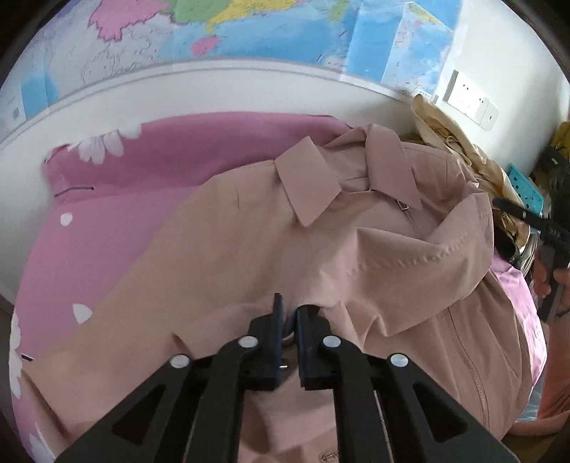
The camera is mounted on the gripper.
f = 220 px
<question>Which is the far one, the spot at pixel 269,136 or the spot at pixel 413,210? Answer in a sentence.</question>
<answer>Between the spot at pixel 413,210 and the spot at pixel 269,136, the one that lies farther from the camera is the spot at pixel 269,136.</answer>
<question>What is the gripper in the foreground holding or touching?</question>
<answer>The dusty-pink jacket's fabric</answer>
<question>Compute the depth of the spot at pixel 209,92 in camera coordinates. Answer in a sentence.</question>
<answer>The z-distance from the camera to the spot at pixel 209,92 is 26.6 cm.</answer>
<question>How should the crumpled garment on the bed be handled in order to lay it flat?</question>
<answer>Gently spread and smooth the fabric</answer>
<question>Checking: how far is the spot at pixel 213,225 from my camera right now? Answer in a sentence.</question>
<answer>The distance from the camera to the spot at pixel 213,225 comes out to 20.9 cm.</answer>
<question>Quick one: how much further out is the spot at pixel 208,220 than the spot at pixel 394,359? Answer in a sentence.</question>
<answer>Relative to the camera, the spot at pixel 208,220 is deeper than the spot at pixel 394,359 by 14.5 cm.</answer>
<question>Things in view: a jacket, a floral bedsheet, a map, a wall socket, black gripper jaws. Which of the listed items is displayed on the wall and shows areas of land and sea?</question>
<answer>Map</answer>
